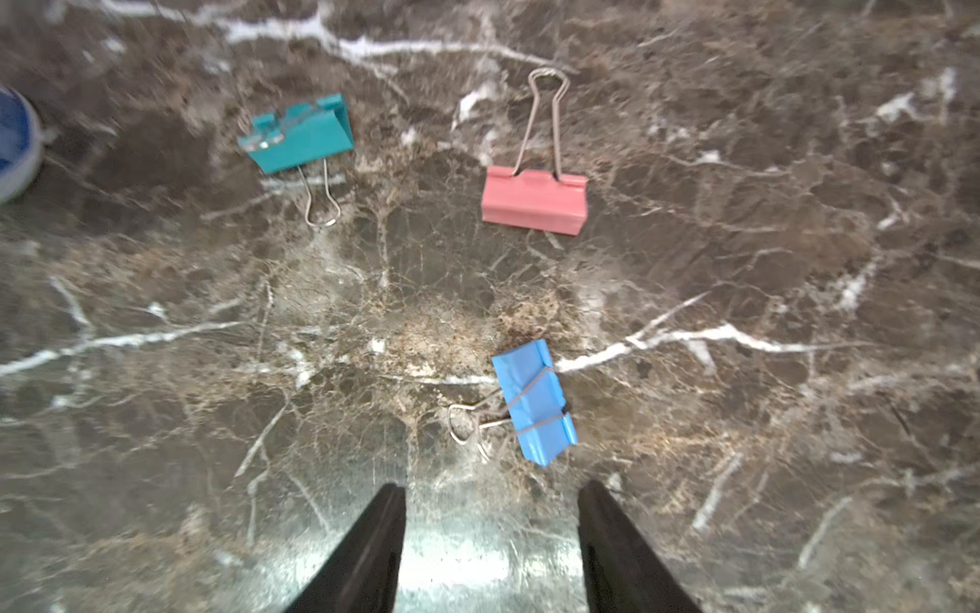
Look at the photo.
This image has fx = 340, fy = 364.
To get the tool pointing straight at the pink binder clip at x=532, y=198, which way do I go and by how much, in mm? Roughly is fine. Tell me briefly.

Go 21 mm right and 57 mm up.

Looking through the wrist camera, do I go up or down to face the teal clip at x=308, y=135 head-on? Tell me briefly.

Shift up.

How far away along the pointing direction is the pink binder clip at x=532, y=198 from the gripper fingertips, in mm? Roughly is fine. Tell me briefly.

110 mm or so.

Which direction and how far sideways to align the fingertips with the teal clip at x=308, y=135, in mm? Roughly is fine. Tell me briefly.

It comes to 92 mm left.

Work out how far the teal clip at x=308, y=135 is from the camera's viewpoint. I need it in mm. Roughly is fine. Tell me briefly.

It's 173 mm away.

